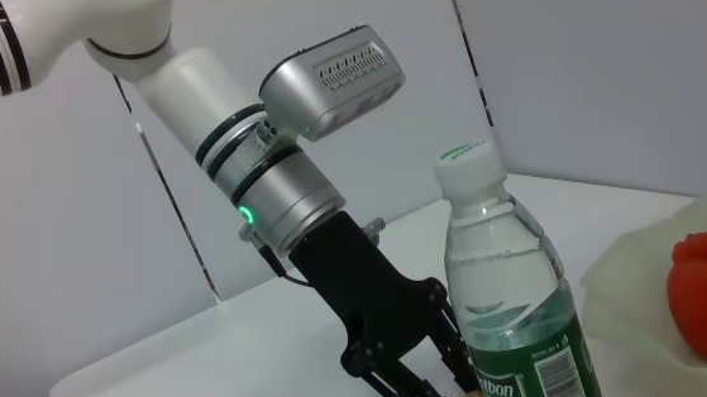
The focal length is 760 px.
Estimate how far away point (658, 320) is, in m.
0.472
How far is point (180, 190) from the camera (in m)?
0.888
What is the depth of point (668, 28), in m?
0.633
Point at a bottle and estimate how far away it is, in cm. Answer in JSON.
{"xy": [509, 288], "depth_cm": 37.5}
